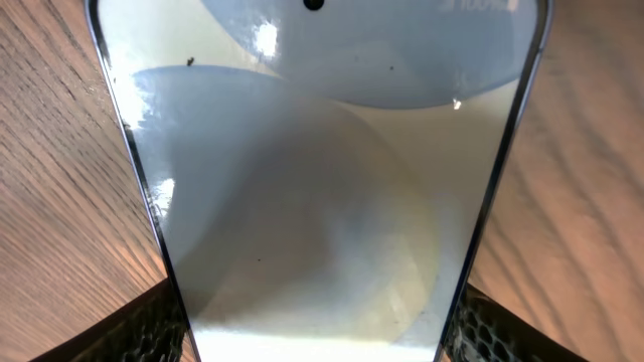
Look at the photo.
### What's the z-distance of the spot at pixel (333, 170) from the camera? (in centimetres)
6.3 cm.

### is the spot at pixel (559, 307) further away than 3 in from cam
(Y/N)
Y.

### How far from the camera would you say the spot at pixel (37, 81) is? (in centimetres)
9.1 cm.

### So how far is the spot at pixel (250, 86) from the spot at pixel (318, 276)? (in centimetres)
4.5 cm.

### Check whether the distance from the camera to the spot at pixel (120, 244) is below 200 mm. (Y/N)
Y.

